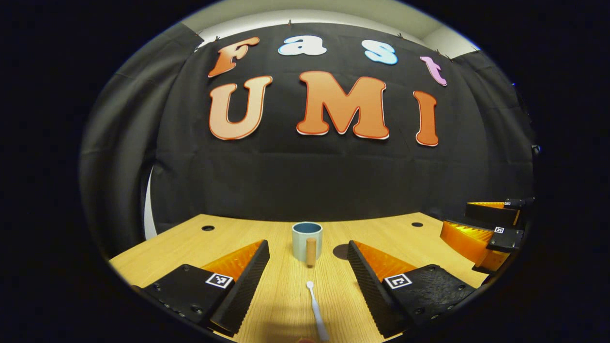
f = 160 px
Operator: Depth estimate for pixel (297, 229), please.
Robot: 37.9 cm from the camera.
Operator: is the camera less than 80 cm away from pixel (355, 79)
Yes or no?
Robot: Yes
Operator: What's the distance between pixel (280, 156) and pixel (297, 229)?
Robot: Close to 33.9 cm.
Operator: how far pixel (431, 166) from pixel (276, 119)
Robot: 75.9 cm or so.
Operator: Pixel (255, 218) from pixel (312, 110), distance?
Robot: About 58.8 cm.
Operator: Distance of pixel (276, 119) from camera < 90 cm? Yes or no?
Robot: Yes
Operator: Could you estimate how far pixel (431, 166) is from the camera?
Robot: It's about 57.1 cm away.
